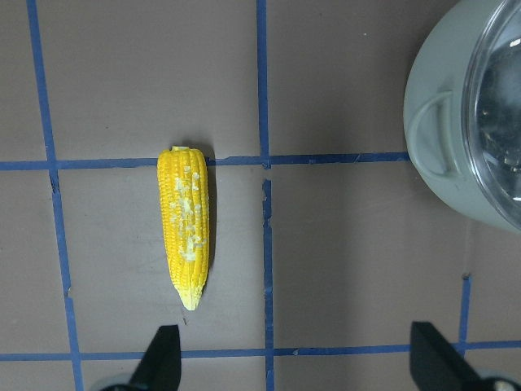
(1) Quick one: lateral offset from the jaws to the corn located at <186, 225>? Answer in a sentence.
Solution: To line the gripper up with the corn located at <186, 225>, it needs to move 9.3 centimeters left.
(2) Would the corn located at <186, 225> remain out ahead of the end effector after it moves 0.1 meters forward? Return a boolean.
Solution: true
